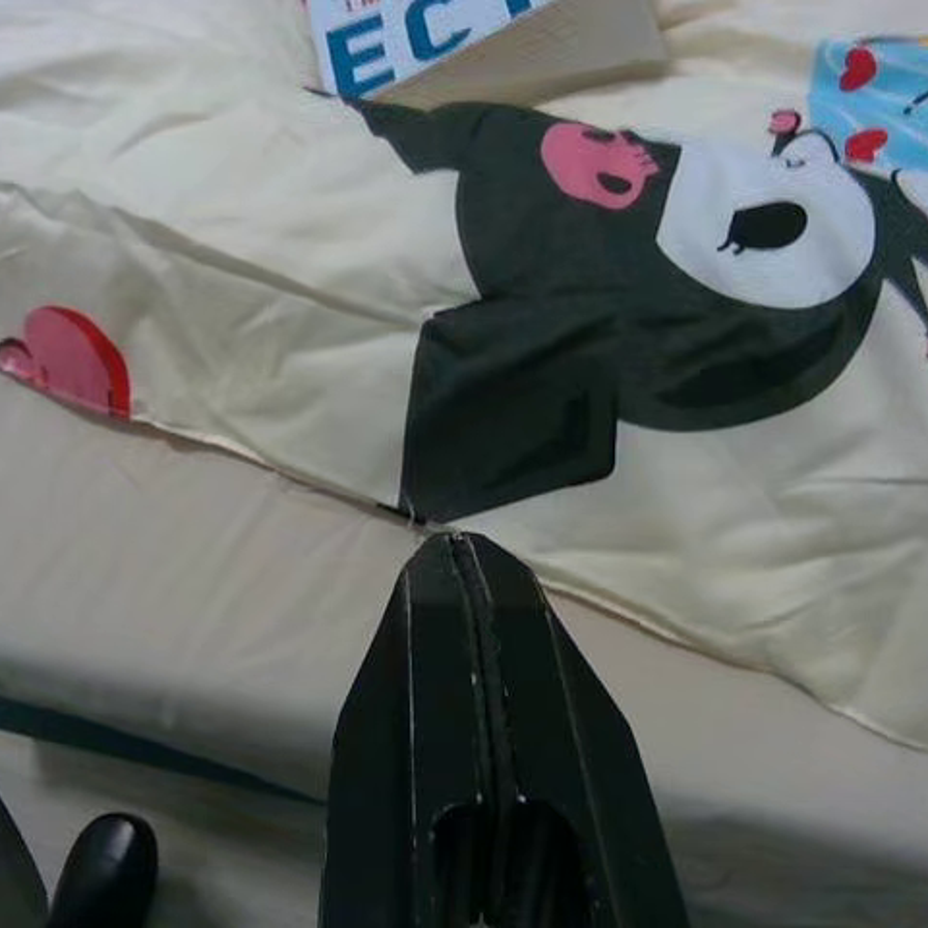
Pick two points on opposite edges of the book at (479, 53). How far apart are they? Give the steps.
True size: about 14.1 cm
Edges: (318, 53), (664, 53)
Apparent size = 664 - 318 = 346 px
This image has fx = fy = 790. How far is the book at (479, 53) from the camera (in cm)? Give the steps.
Distance = focal length * true size / apparent size = 790 * 14.1 / 346 = 32.2 cm
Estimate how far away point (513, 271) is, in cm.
25.4
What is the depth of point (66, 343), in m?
0.300
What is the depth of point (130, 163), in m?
0.268
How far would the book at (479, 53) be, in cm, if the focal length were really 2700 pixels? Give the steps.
Distance = focal length * true size / apparent size = 2700 * 14.1 / 346 = 110.0 cm
